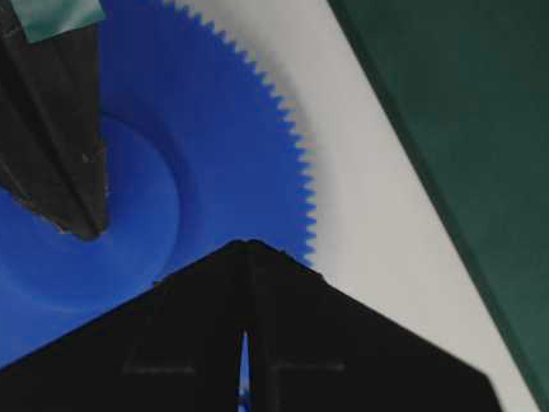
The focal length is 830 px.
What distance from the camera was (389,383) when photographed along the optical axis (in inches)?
3.36

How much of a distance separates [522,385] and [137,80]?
0.175 metres

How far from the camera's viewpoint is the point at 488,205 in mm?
305

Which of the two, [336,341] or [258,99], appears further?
[258,99]

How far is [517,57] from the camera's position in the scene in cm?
30.3

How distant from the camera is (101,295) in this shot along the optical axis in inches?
10.66

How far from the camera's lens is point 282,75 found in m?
0.301

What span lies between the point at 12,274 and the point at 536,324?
7.33 inches

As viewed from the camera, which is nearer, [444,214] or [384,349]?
[384,349]

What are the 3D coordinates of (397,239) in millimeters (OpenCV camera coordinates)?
(45, 12, 301)

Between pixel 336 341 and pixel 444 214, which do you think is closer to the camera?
pixel 336 341

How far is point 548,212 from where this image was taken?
0.303 metres

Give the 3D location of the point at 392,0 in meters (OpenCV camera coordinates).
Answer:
(0.043, -0.075, 0.308)

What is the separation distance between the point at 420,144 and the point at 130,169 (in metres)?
0.106

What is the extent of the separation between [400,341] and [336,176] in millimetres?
206

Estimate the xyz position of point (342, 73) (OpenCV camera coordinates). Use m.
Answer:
(0.025, -0.048, 0.305)

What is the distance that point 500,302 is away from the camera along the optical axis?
0.995ft

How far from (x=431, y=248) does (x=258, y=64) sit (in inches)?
3.61

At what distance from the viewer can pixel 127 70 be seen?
0.279 m

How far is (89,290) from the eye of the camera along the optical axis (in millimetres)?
270

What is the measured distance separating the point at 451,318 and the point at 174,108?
0.125 m
